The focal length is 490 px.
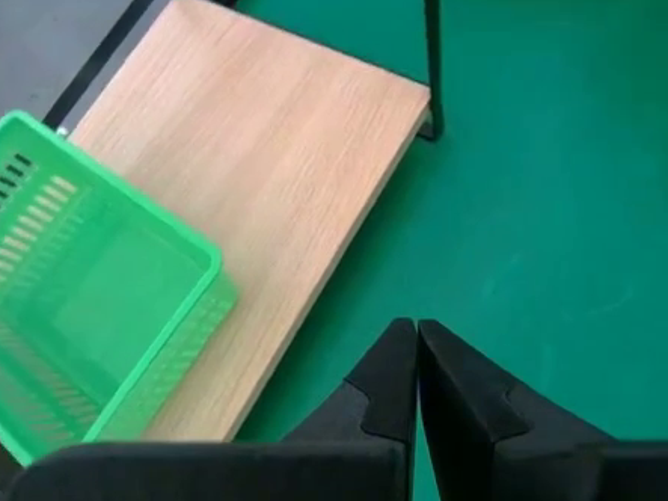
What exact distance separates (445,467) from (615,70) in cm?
30.8

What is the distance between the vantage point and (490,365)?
7.8 centimetres

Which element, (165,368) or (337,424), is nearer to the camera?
(337,424)

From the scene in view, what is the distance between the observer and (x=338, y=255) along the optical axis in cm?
25.5

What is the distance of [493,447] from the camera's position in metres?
0.055

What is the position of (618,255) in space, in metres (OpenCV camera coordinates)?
(0.159, 0.003, 0.260)

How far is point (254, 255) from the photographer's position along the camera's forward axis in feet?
0.860

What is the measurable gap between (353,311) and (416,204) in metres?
0.076

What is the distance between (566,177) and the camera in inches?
11.06

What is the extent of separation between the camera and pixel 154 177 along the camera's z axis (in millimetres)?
292

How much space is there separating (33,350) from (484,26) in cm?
33.9

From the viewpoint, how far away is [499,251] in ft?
0.907

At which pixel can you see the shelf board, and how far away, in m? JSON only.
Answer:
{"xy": [267, 180], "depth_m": 0.275}

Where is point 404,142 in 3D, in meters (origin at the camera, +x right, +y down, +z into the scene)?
(0.039, -0.059, 0.265)

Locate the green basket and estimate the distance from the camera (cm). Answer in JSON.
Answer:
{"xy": [50, 291], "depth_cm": 28.4}

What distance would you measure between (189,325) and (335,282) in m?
0.106

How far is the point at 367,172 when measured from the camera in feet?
0.859

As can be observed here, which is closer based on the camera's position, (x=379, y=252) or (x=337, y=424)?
(x=337, y=424)
